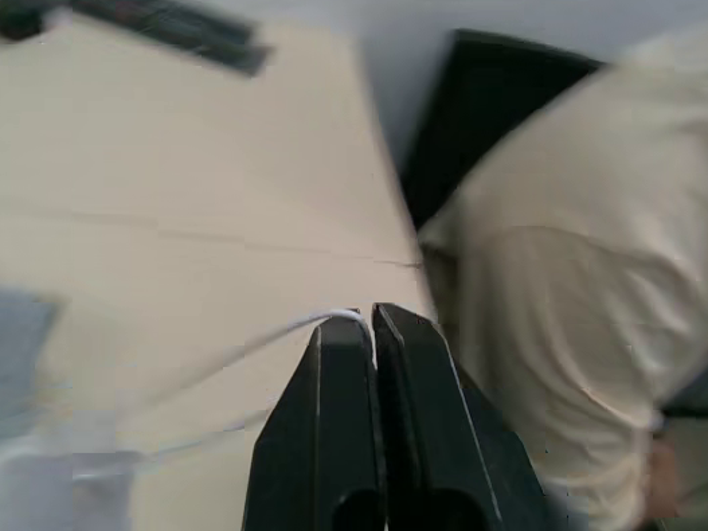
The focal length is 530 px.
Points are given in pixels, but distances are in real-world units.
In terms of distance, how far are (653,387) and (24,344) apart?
44.8cm

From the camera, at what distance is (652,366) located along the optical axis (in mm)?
429

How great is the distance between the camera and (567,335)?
43.4 centimetres

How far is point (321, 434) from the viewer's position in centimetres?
6.2

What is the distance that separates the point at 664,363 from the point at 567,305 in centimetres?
9.0

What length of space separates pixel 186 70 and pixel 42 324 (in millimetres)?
365

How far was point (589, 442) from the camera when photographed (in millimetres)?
454

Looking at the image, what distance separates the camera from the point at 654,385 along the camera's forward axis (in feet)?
1.433

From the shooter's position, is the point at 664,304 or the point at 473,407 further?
the point at 664,304

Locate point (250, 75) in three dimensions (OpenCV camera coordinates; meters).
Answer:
(-0.110, -0.200, 0.559)

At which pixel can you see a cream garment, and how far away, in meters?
(574, 321), 0.430 meters

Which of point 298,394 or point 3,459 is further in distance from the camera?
point 3,459

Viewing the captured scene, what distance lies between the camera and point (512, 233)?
1.519ft

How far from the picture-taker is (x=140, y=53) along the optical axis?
0.521m

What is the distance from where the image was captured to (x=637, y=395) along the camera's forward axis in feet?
1.443

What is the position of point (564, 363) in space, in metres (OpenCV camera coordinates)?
(0.170, 0.080, 0.435)

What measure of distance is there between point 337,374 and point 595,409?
0.430 m

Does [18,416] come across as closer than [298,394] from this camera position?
No
